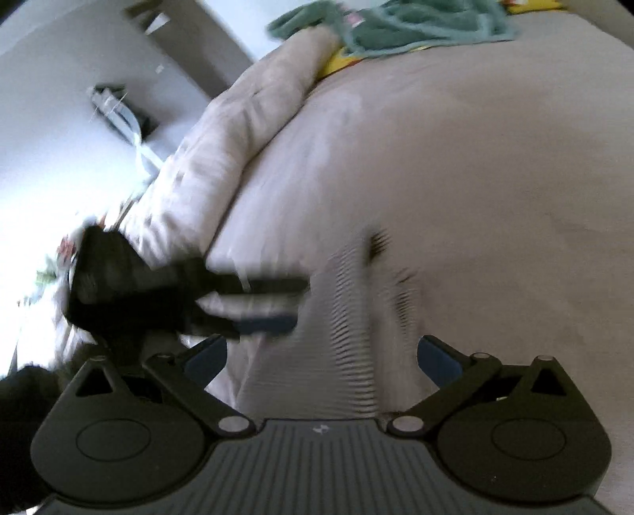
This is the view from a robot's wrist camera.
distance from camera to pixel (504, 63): 0.44 metres
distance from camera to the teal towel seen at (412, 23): 0.62 metres
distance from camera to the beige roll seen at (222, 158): 0.65 metres
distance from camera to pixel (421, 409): 0.06 metres
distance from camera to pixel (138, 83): 1.90 metres
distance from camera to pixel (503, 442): 0.05 metres
